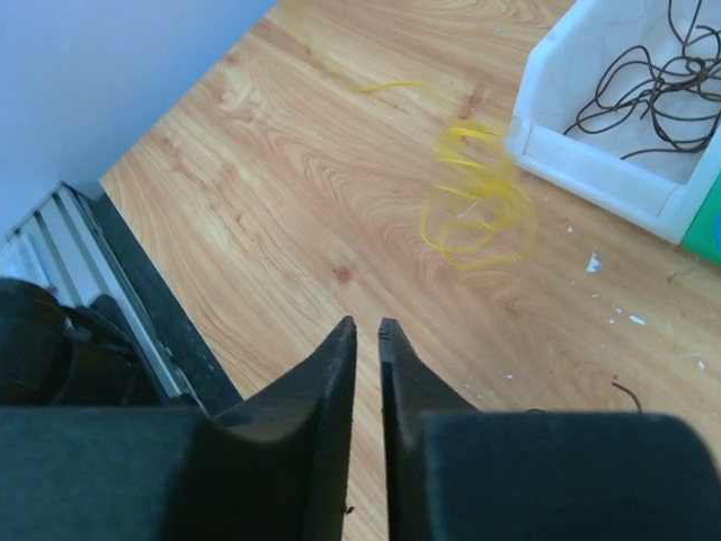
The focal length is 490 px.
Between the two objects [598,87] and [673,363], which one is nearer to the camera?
[673,363]

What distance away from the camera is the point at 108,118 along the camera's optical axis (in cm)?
57.7

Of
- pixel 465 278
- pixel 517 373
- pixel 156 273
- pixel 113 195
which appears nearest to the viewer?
pixel 517 373

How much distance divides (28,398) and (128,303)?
6.28 inches

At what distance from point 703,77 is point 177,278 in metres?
0.427

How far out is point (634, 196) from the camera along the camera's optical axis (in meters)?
0.257

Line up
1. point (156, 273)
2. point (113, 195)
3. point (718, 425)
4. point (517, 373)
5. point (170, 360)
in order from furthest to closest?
point (113, 195) → point (156, 273) → point (170, 360) → point (517, 373) → point (718, 425)

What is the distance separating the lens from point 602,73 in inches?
12.84

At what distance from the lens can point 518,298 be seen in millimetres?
300

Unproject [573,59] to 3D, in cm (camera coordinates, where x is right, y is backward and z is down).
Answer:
(13.3, -29.2, -13.2)

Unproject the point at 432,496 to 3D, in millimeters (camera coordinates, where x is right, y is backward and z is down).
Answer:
(5, -32, 15)

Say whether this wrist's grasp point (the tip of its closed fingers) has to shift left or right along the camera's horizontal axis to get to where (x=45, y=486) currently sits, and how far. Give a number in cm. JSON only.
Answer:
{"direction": "left", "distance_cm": 2.4}

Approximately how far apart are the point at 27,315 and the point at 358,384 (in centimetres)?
20.7

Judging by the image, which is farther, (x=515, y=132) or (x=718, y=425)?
(x=515, y=132)

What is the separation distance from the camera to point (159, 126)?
1.837 ft

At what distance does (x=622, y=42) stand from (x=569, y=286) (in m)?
0.176

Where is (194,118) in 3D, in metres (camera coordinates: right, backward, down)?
(-0.181, -0.539, -0.166)

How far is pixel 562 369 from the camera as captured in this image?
0.271 m

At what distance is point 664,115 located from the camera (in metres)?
0.278

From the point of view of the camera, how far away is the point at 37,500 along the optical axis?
1.25 inches

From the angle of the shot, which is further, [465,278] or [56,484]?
[465,278]

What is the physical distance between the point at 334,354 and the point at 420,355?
20.9 cm

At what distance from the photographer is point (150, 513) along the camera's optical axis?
0.031 metres

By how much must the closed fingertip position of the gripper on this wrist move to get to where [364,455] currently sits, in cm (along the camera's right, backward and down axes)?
(-0.1, -15.1, 9.6)

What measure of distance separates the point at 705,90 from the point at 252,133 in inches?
14.90

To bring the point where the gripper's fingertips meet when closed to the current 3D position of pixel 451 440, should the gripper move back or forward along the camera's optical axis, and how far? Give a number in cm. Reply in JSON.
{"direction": "back", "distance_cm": 11.7}

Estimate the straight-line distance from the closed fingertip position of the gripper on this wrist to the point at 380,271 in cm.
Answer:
20.5
